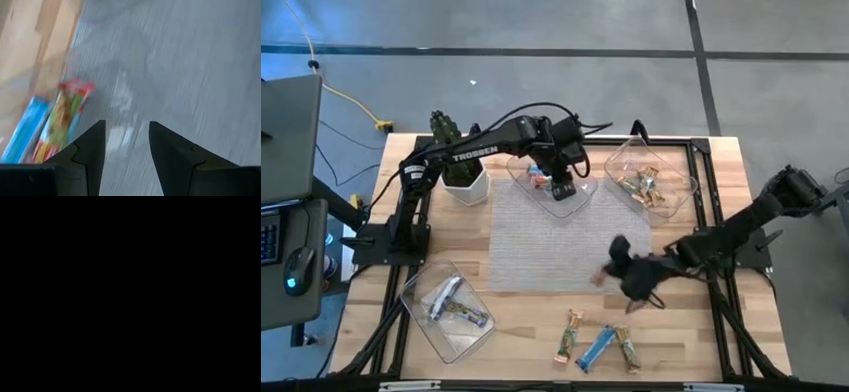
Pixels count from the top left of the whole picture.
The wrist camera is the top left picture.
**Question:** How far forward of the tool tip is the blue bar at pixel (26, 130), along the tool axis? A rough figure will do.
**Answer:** 111 millimetres

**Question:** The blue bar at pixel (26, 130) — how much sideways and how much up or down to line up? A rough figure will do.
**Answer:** left: 130 millimetres, down: 65 millimetres

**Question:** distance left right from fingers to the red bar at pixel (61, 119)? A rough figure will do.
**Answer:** left: 80 millimetres

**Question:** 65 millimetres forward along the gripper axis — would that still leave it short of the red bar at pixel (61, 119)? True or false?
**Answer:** true

